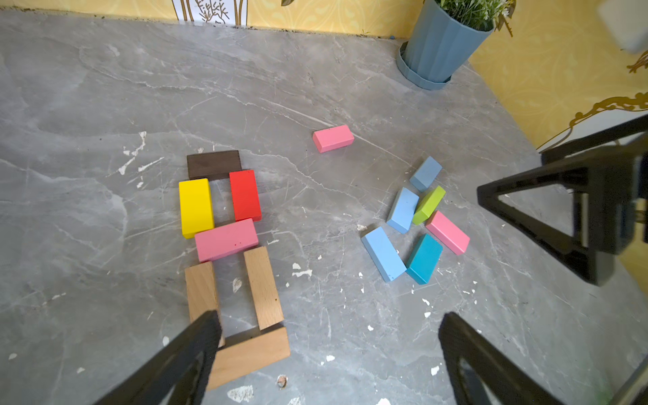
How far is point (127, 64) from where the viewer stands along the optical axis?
1.056ft

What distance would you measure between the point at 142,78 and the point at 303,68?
248 millimetres

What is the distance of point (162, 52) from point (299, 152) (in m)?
0.259

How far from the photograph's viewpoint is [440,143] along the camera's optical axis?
0.429m

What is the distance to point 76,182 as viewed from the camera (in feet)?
0.794

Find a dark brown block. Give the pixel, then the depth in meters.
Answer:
[213,164], 0.277 meters

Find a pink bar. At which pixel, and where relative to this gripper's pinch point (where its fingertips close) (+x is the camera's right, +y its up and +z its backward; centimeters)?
[226,239], offset (-10.7, 0.6, -14.8)

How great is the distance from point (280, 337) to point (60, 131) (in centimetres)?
33.0

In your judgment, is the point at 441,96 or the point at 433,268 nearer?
the point at 433,268

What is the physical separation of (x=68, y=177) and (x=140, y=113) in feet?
0.338

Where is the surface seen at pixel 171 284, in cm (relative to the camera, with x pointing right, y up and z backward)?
(-15.4, -8.3, -22.6)

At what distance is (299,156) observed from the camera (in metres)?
0.332

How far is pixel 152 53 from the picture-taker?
1.123ft

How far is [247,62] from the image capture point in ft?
1.273

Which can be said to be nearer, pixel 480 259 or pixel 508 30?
pixel 480 259

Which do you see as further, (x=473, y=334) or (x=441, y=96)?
(x=441, y=96)

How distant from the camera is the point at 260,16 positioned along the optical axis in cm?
45.0

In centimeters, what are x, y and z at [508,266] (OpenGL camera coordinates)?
(27.9, -10.2, -34.6)

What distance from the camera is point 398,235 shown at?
1.050ft
